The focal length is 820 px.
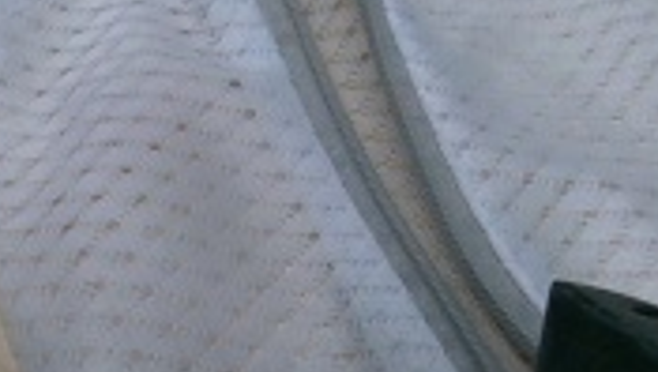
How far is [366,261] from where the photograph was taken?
14.3 cm

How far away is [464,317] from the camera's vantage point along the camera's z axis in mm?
139

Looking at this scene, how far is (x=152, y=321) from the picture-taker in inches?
5.13

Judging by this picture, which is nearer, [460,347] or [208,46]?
[460,347]

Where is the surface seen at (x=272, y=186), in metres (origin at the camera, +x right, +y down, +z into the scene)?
(-0.010, 0.000, 0.149)

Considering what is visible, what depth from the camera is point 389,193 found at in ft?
0.499

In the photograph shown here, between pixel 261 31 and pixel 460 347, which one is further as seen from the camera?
pixel 261 31

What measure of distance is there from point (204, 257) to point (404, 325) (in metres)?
0.034

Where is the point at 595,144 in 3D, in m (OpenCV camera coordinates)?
(0.047, -0.007, 0.165)

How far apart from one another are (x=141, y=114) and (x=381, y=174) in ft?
0.148

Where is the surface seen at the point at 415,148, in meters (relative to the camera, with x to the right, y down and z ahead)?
(0.014, -0.006, 0.154)

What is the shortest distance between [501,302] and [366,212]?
1.06 inches

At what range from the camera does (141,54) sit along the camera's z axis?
0.517 feet

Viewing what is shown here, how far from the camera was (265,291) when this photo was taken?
0.138 metres

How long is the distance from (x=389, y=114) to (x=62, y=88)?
0.063 meters

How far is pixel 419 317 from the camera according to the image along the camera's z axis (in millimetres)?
138

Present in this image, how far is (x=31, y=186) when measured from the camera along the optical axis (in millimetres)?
141

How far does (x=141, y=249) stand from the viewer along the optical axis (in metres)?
0.137

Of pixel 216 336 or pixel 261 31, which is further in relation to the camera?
pixel 261 31

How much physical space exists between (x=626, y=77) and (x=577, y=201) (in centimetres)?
3.6

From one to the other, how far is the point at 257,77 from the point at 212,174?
23 mm
